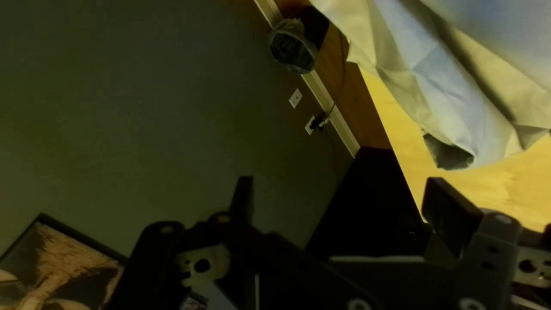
Q1. Checking: how far is the sheet near (456, 86) from my camera right now (meters)?
A1. ~0.197 m.

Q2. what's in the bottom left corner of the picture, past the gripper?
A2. it's a picture in a dark frame.

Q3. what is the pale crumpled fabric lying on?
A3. it's lying on a light yellowish wooden surface.

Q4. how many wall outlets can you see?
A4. two

Q5. From the camera, how far is the wall near (150, 107) (meters)?
A5. ~1.262 m.

